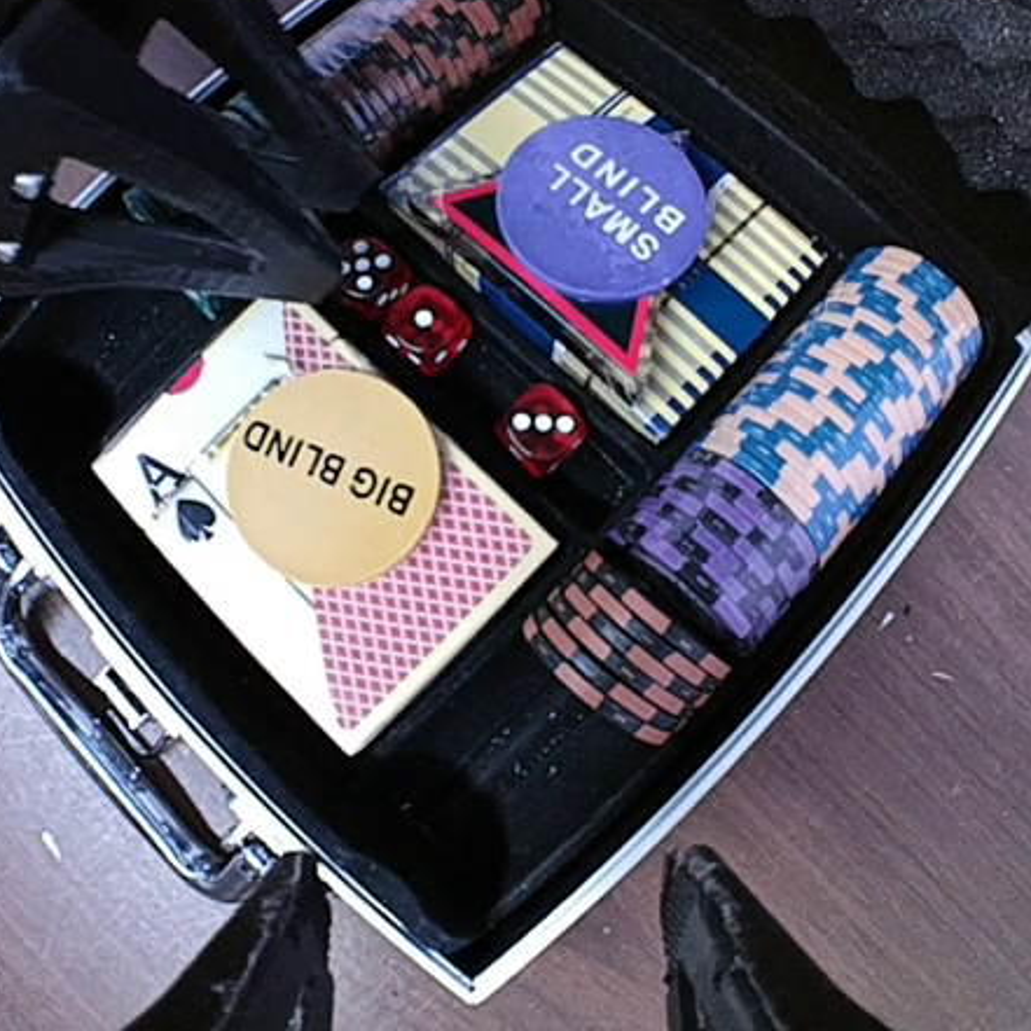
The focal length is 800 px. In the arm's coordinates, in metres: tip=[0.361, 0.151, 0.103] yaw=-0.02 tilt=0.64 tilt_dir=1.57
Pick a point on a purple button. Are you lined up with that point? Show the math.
Purple button: at (604, 213)
Spot straight below the gripper: (501, 780)
Gap right in the image ~ 0.026 m
Gap up in the image ~ 0.123 m
Image right, in the arm's axes = (cos(yaw), sin(yaw)) = (cos(-0.02), sin(-0.02)) = (1.000, -0.020)
Image up, in the arm's axes = (-sin(yaw), cos(yaw)) = (0.020, 1.000)
Move = gap right * image right + gap up * image up = 0.026 * (1.000, -0.020) + 0.123 * (0.020, 1.000) = (0.028, 0.122) m
Target = tip + move = (0.361, 0.151) + (0.028, 0.122) = (0.389, 0.273) m
Distance to move = sqrt(0.028**2 + 0.122**2) = 0.125 m
Lined up (within 0.02 m)? 0.125 >= 0.02, so no
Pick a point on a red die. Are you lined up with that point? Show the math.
Red die: at (543, 428)
Spot straight below the gripper: (501, 780)
Gap right in the image ~ 0.011 m
Gap up in the image ~ 0.080 m
Image right, in the arm's axes = (cos(yaw), sin(yaw)) = (cos(-0.02), sin(-0.02)) = (1.000, -0.020)
Image up, in the arm's axes = (-sin(yaw), cos(yaw)) = (0.020, 1.000)
Move = gap right * image right + gap up * image up = 0.011 * (1.000, -0.020) + 0.080 * (0.020, 1.000) = (0.013, 0.080) m
Target = tip + move = (0.361, 0.151) + (0.013, 0.080) = (0.374, 0.231) m
Distance to move = sqrt(0.013**2 + 0.080**2) = 0.081 m
Lined up (within 0.02 m)? 0.081 >= 0.02, so no
